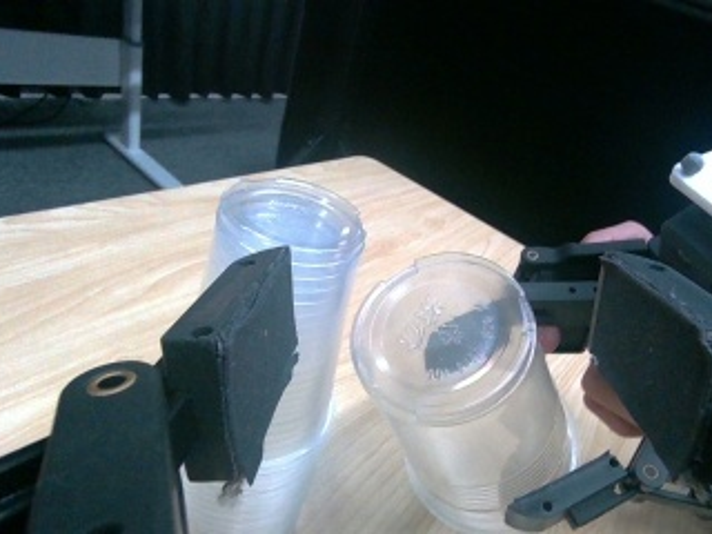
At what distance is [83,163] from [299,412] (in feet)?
5.662

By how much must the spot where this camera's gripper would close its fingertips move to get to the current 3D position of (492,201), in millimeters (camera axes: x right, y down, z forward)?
(332, -176, 1100)

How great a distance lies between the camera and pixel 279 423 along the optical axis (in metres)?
0.187

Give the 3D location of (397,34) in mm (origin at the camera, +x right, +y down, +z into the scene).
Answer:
(118, -653, 1348)

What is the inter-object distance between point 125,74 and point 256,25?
95.6 centimetres

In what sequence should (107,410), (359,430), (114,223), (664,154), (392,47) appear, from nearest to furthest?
(107,410)
(359,430)
(114,223)
(664,154)
(392,47)

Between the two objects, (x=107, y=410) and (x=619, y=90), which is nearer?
(x=107, y=410)

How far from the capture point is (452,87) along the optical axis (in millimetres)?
1251

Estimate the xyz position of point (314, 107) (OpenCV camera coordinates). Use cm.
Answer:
(-13.1, -52.4, 160.8)

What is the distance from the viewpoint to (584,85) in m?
1.022

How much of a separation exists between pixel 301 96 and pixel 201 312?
5.351 feet

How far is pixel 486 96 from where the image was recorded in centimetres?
118.5

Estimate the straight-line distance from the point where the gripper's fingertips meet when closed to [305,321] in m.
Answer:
0.066

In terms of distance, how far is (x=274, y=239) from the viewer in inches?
5.90

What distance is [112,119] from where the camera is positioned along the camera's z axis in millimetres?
1960

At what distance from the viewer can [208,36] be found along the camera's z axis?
2.206 meters

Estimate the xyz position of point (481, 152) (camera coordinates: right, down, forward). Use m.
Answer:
(0.325, -0.295, 1.217)

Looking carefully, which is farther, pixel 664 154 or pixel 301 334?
pixel 664 154

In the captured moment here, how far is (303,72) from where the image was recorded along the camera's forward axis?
1.563 metres

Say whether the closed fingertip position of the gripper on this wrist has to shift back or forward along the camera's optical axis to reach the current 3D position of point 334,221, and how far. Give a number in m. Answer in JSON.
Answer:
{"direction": "forward", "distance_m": 0.056}

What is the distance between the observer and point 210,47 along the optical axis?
2.242 metres

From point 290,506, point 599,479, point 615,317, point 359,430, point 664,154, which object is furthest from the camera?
point 664,154

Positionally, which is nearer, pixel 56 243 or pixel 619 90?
pixel 56 243

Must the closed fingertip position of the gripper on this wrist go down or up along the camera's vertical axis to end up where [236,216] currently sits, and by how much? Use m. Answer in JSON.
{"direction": "up", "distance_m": 0.023}

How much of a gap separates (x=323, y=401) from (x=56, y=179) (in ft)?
5.296

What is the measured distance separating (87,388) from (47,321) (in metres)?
0.317

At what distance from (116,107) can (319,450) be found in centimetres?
220.9
